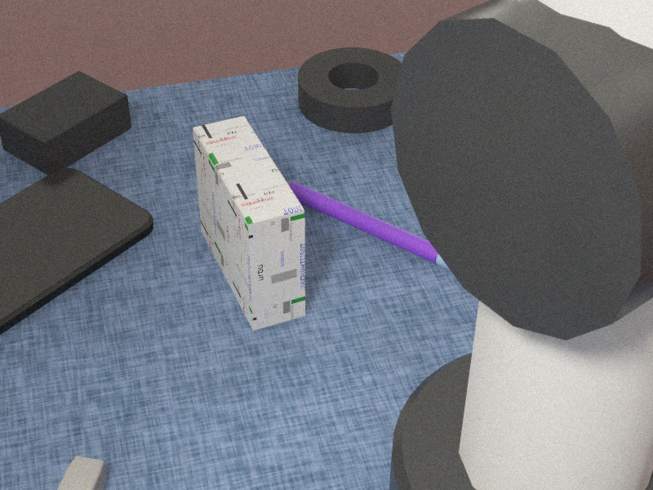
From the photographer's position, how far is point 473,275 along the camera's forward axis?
0.356 m

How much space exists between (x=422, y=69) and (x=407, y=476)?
7.25 inches

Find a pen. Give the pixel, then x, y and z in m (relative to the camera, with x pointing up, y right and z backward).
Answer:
[366, 223], at (0.012, 0.022, -0.610)

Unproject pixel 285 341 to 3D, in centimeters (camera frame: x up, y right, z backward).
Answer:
(-4.8, -2.0, -55.3)

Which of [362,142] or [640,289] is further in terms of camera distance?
[362,142]

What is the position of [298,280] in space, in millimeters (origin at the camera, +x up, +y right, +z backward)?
(-17, -14, -548)

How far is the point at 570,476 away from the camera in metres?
0.407

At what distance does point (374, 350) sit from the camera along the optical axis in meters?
0.549

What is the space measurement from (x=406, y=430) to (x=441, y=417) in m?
0.016

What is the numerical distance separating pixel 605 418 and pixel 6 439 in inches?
10.61

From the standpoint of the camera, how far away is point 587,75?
0.938ft

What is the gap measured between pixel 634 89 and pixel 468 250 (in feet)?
0.277

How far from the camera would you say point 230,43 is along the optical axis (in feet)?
6.675

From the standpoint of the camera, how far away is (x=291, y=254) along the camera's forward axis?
21.07 inches

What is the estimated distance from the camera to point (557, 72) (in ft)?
0.949

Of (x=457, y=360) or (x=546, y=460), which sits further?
(x=457, y=360)

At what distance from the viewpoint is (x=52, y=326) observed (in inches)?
22.03

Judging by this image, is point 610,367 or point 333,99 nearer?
point 610,367
